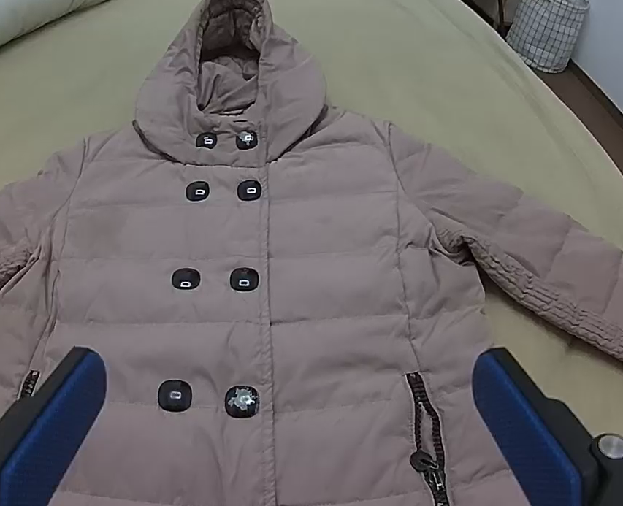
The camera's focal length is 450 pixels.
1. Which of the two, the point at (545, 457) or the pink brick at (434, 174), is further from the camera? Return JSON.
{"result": null}
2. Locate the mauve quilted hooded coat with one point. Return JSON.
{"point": [285, 299]}
